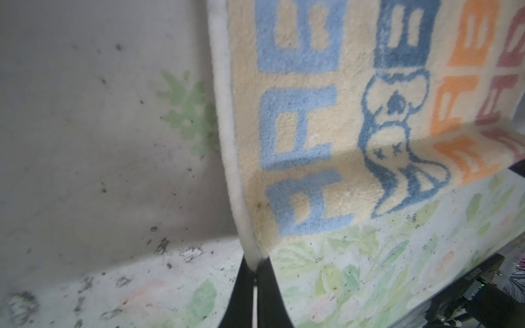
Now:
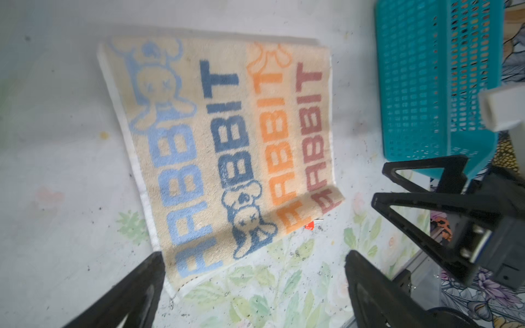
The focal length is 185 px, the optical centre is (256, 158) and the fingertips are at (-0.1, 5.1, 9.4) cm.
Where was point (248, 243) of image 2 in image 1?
[403, 192]
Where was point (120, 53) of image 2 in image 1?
out of view
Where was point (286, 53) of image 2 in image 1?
out of view
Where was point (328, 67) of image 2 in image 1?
out of view
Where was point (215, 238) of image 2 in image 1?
[336, 170]
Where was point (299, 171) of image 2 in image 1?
[485, 78]
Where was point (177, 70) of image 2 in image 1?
out of view
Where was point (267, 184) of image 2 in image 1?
[437, 88]
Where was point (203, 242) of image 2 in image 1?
[315, 173]
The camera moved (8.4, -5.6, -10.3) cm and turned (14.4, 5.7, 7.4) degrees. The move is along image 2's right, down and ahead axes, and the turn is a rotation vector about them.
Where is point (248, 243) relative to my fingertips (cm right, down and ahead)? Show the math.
In image 1: (403, 192)
Lens distortion: small
With the camera's turn undone = (403, 192) rotated by (-14.4, -5.7, -7.4) degrees = (389, 220)
Parallax in x = 389 - 248 = 141 px
Pixels from centre = 389 - 256 = 133 px
Depth = (focal length * move right - pixels from centre * move ahead) / parallax = (185 * 8.4 - 133 * (-10.3)) / 141 = (1554 - (-1369.9)) / 141 = 2923.9 / 141 = 20.7 cm
Right of the camera: about -0.8 cm
Down from the camera: about 9.0 cm
Offset = (right, down, depth) - fingertips = (-0.8, 9.0, 20.7) - (-0.1, 5.1, 9.4) = (-0.7, 3.9, 11.3) cm
If I closed now, would that point be between the fingertips? no
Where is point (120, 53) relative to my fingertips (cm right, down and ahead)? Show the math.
In image 1: out of view, so can't triangulate
Depth: about 16.3 cm
Right of the camera: about -12.0 cm
Down from the camera: about -8.6 cm
Offset = (right, down, depth) - fingertips = (-12.0, -8.6, 16.3) - (-0.1, 5.1, 9.4) = (-11.9, -13.7, 6.9) cm
If I closed now, would that point be between the fingertips? no
